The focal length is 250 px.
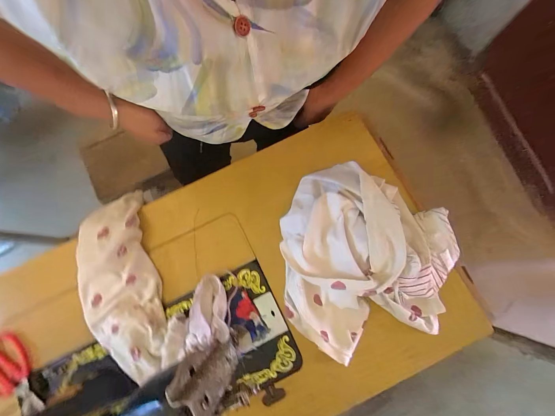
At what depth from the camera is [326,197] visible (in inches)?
14.39

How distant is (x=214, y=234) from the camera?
16.29 inches

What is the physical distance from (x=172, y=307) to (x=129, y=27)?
14.33 inches

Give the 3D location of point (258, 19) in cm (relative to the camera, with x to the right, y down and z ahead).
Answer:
(-1.4, -14.2, 18.4)

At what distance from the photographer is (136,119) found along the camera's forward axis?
0.359 metres

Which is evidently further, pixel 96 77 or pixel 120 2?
pixel 96 77

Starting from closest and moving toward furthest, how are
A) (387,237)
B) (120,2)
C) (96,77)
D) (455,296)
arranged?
(120,2)
(96,77)
(387,237)
(455,296)

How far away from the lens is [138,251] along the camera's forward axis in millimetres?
396

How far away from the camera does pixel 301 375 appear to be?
0.383m

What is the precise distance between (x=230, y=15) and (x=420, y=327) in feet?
1.423

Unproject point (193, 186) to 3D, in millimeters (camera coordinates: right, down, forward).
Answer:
(-149, -37, 435)

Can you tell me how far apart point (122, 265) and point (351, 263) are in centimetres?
34.6

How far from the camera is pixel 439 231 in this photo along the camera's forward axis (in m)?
0.370

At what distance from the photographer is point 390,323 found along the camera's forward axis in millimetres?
369

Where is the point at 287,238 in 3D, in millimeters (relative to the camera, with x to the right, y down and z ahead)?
(15, 47, 374)

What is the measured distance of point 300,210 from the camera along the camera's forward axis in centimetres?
38.1

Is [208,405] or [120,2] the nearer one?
[120,2]

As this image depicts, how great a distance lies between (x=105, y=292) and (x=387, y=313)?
0.424 metres

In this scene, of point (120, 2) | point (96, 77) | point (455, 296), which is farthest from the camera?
point (455, 296)

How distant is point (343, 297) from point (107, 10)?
1.256ft

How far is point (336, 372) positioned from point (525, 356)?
0.369 meters

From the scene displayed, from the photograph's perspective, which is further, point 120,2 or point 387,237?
point 387,237

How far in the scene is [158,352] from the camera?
357 mm
